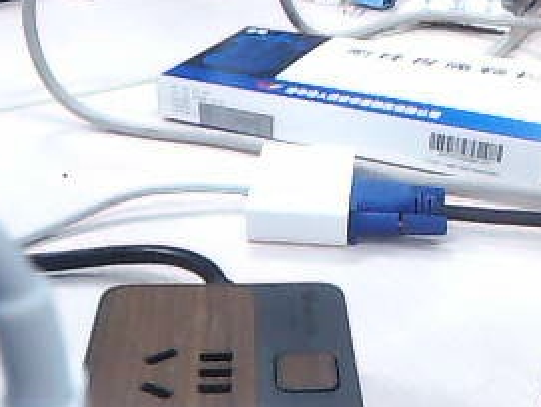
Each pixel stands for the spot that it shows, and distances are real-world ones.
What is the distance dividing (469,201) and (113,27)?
12.46 inches

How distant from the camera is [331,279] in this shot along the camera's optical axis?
0.330m

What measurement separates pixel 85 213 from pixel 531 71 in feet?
0.756

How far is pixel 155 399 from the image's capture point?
219mm

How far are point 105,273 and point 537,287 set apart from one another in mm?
156

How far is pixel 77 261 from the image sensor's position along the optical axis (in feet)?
1.089

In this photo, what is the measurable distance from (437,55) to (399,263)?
0.562ft

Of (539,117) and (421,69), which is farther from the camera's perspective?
(421,69)

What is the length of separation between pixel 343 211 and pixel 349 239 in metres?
0.013

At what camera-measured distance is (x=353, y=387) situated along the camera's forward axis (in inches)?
8.80

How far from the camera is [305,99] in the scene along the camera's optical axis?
0.425 meters

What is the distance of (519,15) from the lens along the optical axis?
0.610 m

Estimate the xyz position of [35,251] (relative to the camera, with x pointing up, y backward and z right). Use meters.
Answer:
(-0.018, -0.347, -0.090)

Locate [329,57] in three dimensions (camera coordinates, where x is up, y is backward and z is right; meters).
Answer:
(0.075, -0.476, 0.030)

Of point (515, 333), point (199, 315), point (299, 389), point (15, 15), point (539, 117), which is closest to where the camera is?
point (299, 389)

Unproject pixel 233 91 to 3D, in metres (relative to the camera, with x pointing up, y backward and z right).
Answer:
(0.054, -0.439, -0.018)

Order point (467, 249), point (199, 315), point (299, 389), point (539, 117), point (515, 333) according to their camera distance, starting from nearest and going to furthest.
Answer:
1. point (299, 389)
2. point (199, 315)
3. point (515, 333)
4. point (467, 249)
5. point (539, 117)

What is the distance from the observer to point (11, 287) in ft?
0.237

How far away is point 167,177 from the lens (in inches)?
15.96

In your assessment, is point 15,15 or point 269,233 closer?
point 269,233

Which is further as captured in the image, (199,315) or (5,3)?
(5,3)

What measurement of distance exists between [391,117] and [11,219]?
6.66 inches

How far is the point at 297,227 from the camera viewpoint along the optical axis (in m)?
0.348
